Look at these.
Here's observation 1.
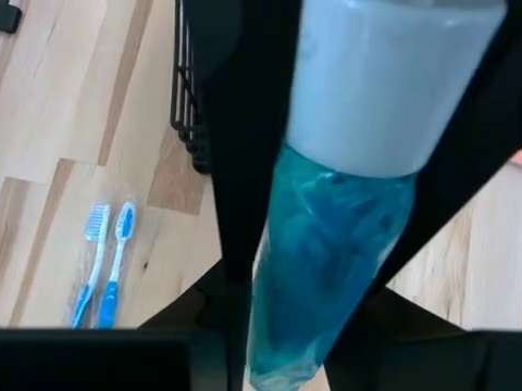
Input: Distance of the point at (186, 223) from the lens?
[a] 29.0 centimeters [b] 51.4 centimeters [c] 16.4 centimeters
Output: a
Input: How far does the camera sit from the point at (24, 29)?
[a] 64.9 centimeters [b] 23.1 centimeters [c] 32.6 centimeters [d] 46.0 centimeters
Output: c
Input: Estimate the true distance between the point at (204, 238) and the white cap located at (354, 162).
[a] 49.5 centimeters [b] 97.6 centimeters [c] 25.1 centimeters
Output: c
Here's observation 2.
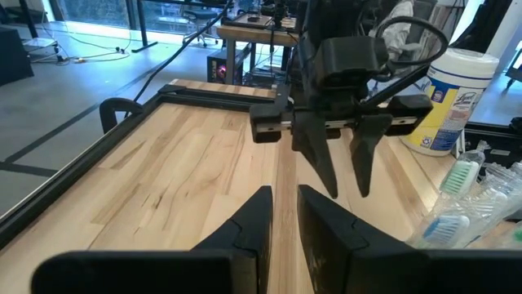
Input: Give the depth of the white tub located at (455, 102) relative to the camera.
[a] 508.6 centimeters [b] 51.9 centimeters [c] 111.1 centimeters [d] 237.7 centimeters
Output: b
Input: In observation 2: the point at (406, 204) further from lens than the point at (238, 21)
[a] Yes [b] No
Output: b
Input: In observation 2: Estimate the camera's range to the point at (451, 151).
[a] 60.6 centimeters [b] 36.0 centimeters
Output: a
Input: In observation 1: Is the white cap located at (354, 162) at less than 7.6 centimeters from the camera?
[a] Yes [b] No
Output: a
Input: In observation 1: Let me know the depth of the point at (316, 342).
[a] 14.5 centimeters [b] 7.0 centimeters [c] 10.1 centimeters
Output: b
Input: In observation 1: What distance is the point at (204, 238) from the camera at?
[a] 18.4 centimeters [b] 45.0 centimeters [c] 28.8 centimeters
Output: c
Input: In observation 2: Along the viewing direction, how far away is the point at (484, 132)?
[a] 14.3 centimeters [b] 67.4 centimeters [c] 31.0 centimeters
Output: b
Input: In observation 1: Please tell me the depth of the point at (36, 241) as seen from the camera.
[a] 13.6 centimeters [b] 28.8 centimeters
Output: b
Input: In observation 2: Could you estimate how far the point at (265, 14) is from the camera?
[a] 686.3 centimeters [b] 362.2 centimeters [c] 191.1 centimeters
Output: c
